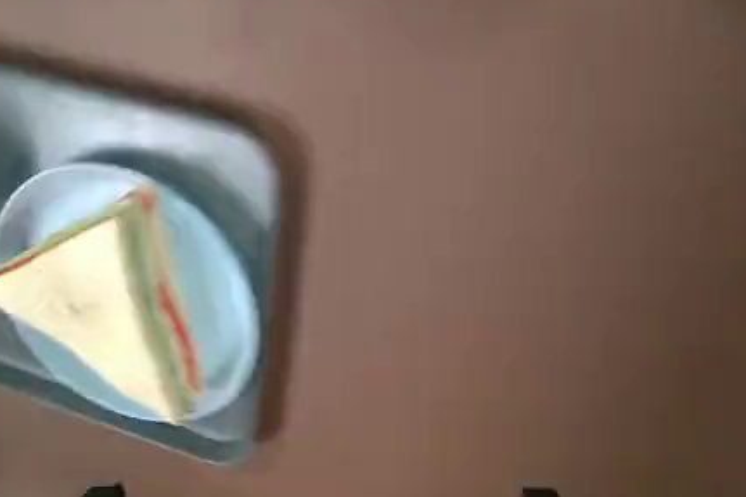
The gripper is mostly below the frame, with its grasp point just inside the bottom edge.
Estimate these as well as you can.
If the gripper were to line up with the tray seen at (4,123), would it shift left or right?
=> left
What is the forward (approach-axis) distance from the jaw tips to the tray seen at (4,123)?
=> about 26 centimeters
